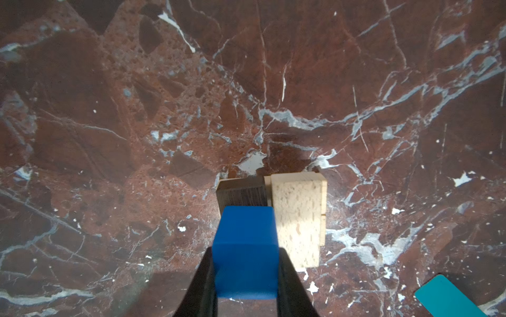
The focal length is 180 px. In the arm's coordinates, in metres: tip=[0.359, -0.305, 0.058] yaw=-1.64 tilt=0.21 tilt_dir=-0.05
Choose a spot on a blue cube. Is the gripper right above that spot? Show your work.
Blue cube: pixel (245, 243)
Going straight down, the gripper lands at: (250, 260)
Error right in the image ≈ -0.002 m
Error up in the image ≈ 0.019 m
Image right, in the arm's axes = (cos(yaw), sin(yaw)) = (cos(-1.64), sin(-1.64)) = (-0.069, -0.998)
Image up, in the arm's axes = (-sin(yaw), cos(yaw)) = (0.998, -0.069)
Move = error right × image right + error up × image up = -0.002 × (-0.069, -0.998) + 0.019 × (0.998, -0.069) = (0.019, 0.001) m
Target = tip + move = (0.359, -0.305) + (0.019, 0.001) = (0.378, -0.304) m
Distance to move = √(0.019² + 0.001²) = 0.019 m
Lined up (within 0.02 m)? 0.019 < 0.02, so yes
